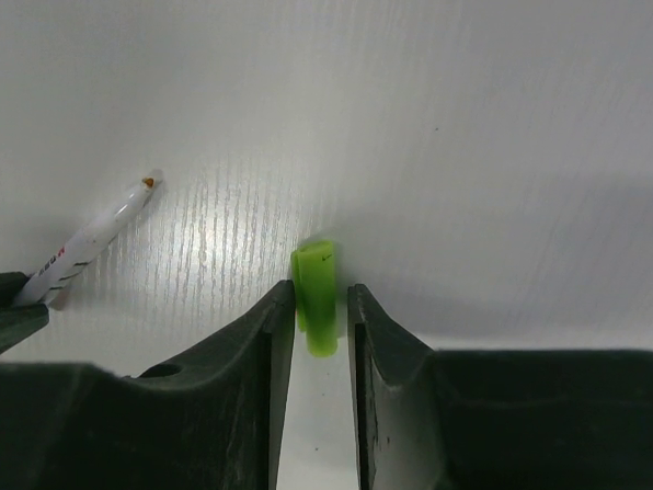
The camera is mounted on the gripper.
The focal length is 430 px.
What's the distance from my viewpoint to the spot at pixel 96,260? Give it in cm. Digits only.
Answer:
15.8
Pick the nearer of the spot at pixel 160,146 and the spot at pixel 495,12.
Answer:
spot at pixel 495,12
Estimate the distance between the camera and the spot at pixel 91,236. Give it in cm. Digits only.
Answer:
15.2
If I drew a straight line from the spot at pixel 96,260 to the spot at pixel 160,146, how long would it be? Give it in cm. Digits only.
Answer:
5.1
